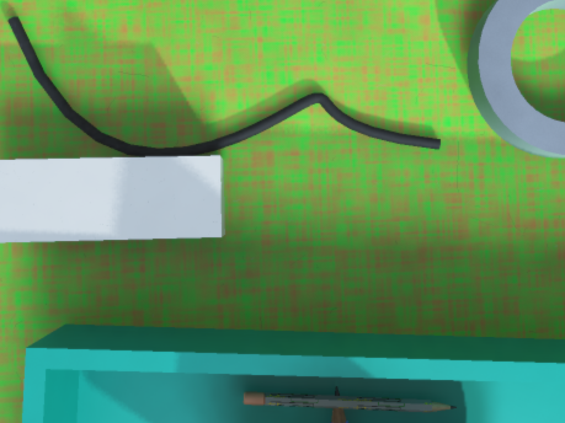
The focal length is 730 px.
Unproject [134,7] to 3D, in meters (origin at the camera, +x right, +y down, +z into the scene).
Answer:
(-0.091, -0.126, 0.448)

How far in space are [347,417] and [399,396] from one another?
0.112ft

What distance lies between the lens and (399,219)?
1.488 feet

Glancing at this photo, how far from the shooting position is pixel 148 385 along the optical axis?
446 mm

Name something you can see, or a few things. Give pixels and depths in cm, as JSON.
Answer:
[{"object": "block", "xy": [106, 198], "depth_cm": 40.7}, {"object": "pencil", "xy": [342, 402], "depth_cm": 43.9}]

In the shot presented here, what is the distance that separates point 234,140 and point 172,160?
50 millimetres

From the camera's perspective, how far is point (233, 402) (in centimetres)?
44.8

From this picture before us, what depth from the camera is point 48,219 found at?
40.6cm

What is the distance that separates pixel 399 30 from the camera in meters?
0.453

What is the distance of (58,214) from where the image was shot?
1.333ft

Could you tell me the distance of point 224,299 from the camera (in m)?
0.450

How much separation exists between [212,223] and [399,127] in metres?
0.134

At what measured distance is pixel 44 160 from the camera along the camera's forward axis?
0.406m

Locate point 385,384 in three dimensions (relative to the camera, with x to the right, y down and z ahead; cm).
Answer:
(6.3, 10.6, 45.1)
